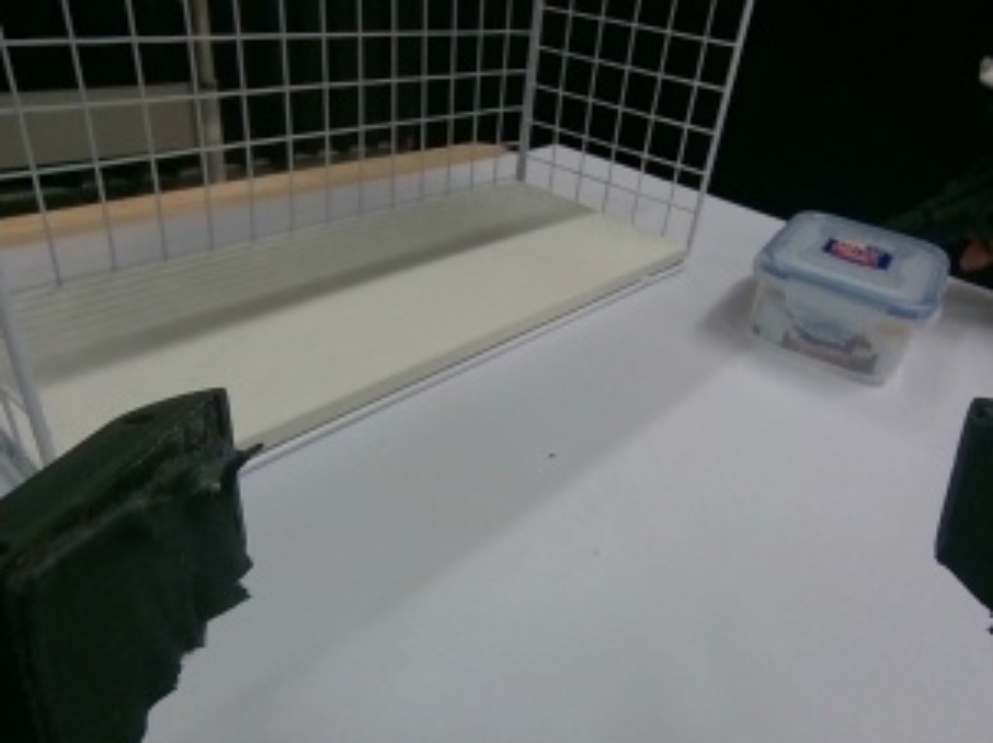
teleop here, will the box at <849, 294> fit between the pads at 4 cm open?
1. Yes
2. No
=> 2.
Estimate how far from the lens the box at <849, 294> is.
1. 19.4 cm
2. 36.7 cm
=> 2.
